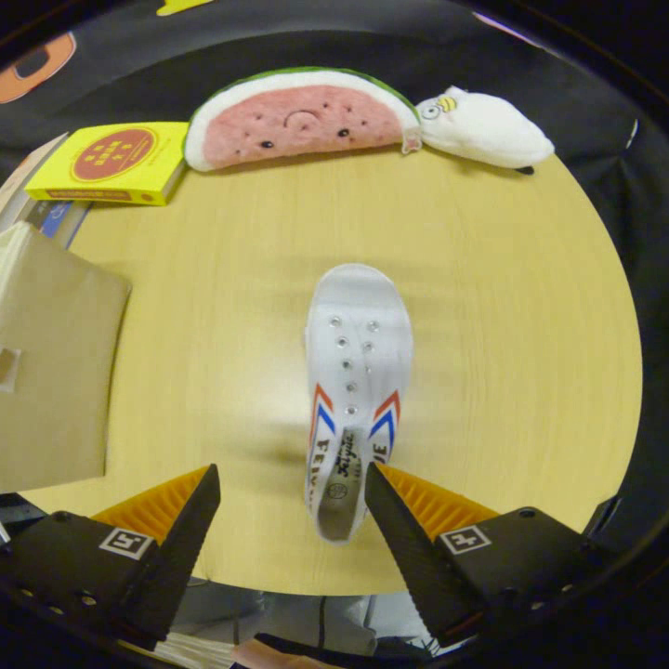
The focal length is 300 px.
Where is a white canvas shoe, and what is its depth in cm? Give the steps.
Pixel: (358, 319)
Edge pixels: (312, 404), (400, 404)
Size in pixels = 400 - 312 = 88 px
Actual size ≈ 6.2 cm
Distance = focal length * actual size / size in pixels = 300 * 6.2 / 88 = 21.1 cm
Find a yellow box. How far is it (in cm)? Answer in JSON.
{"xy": [118, 163], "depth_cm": 27.9}
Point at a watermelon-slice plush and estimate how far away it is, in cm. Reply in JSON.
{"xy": [279, 126], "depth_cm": 23.8}
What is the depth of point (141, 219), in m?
0.33
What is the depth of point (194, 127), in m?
0.24
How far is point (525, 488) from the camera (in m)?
0.20
